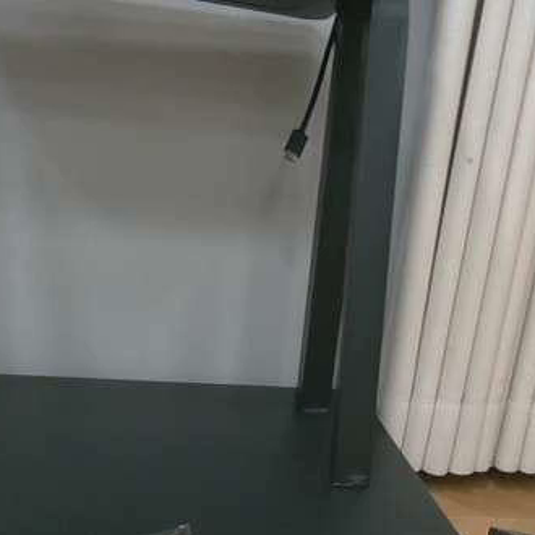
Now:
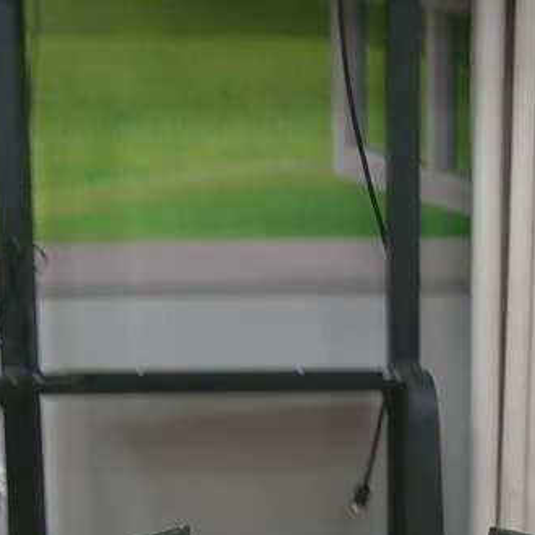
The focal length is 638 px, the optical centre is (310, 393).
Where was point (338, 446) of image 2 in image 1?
[266, 108]
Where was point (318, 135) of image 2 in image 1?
out of view
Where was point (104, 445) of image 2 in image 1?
out of view
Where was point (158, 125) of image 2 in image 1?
out of view
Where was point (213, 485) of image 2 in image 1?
[110, 139]
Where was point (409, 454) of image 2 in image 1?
[367, 62]
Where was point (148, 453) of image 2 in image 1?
[26, 84]
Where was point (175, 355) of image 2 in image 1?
out of view
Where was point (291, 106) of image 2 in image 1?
out of view
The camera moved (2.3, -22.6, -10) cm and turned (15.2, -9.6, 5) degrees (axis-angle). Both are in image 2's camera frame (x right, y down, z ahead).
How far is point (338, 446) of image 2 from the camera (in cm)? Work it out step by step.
Same point in image 1: (266, 108)
Lens distortion: small
Corrected for the turn = (266, 108) rotated by (-15.2, 9.6, -5) degrees = (357, 294)
Disparity in y = 294 - 446 = -152 px
Pixels from centre = 294 - 393 = -99 px
Depth = (focal length * move down - pixels from centre * move ahead) / disparity = (638 * (-22.6) - (-99) * (-10)) / (-152) = (-14418.8 - 990) / (-152) = -15408.8 / (-152) = 101.4 cm
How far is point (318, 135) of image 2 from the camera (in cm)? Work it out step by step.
Same point in image 1: out of view, so can't triangulate
Depth by eye: about 95.7 cm
